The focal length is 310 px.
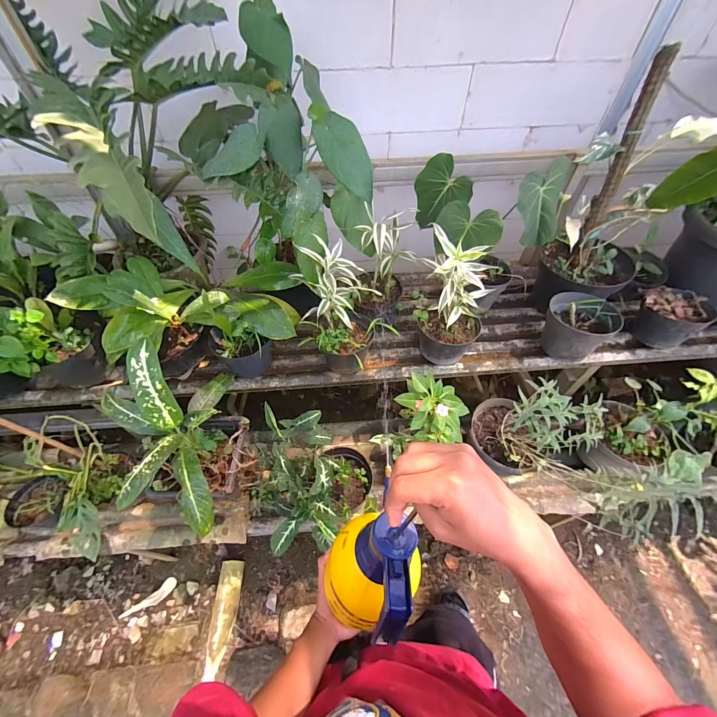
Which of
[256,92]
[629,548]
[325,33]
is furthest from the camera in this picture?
[629,548]

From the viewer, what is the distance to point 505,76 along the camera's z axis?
1218 millimetres

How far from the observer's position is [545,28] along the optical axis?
3.673 ft

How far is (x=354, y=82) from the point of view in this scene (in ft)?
3.90

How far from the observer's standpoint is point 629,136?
2.673 feet

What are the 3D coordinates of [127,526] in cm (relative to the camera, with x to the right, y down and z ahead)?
(-72.7, 52.8, 98.8)

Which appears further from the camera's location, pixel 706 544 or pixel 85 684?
pixel 706 544

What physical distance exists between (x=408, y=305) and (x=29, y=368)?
43.90 inches

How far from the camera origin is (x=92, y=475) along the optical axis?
0.92 metres

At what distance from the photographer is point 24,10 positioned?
31.03 inches

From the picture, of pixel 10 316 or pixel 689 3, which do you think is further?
pixel 689 3

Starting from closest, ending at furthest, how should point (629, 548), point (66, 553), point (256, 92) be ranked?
point (256, 92)
point (66, 553)
point (629, 548)

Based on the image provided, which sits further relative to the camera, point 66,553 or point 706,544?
point 706,544

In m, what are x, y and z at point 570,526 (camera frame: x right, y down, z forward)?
(0.950, 0.754, 1.407)

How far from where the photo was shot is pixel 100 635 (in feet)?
3.98

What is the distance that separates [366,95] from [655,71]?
0.90m

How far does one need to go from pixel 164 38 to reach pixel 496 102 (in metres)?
1.19

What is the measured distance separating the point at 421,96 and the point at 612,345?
1179 millimetres

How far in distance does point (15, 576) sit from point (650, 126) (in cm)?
341.4

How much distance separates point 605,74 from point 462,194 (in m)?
1.03

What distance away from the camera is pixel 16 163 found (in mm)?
1312

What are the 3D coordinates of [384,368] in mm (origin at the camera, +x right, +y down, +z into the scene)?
(82, 32, 979)

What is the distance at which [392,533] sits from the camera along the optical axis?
371 mm
